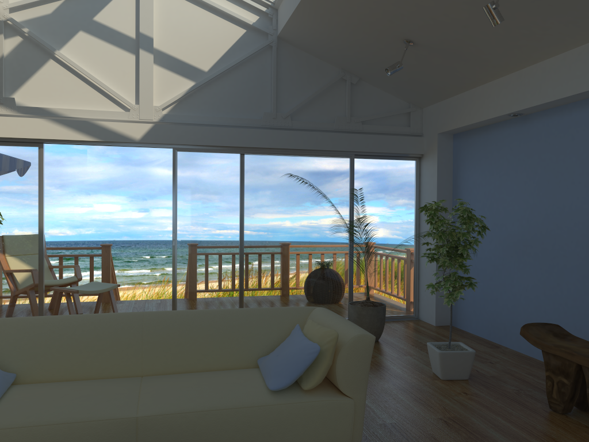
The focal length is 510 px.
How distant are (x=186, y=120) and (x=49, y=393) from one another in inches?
136

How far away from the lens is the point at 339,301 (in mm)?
5946

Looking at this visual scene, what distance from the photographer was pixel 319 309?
338 cm

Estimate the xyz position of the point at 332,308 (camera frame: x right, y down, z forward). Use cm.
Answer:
(44, 102, 592)

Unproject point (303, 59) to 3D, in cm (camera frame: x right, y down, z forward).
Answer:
(11, -184, 582)

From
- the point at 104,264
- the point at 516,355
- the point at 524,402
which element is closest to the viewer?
the point at 524,402

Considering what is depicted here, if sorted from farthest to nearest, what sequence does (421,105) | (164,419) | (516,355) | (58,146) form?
(58,146) → (421,105) → (516,355) → (164,419)

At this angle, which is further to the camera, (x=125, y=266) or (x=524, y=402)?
(x=125, y=266)

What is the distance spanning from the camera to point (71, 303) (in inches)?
221

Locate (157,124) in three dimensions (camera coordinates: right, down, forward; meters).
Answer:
(-1.43, -1.01, 5.33)

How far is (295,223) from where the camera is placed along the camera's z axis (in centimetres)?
580

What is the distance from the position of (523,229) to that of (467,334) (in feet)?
4.50

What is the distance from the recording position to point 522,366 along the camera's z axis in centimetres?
431

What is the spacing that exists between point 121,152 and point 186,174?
6.74 meters

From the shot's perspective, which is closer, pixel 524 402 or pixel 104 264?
pixel 524 402

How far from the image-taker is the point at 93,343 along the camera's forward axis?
295 cm

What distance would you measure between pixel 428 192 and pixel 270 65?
234 cm

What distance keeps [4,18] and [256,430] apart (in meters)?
4.73

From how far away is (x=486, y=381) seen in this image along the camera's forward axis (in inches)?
154

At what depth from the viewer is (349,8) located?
454 centimetres

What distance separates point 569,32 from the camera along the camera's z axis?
3717mm

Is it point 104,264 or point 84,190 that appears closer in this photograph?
point 104,264

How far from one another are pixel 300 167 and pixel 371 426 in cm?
331
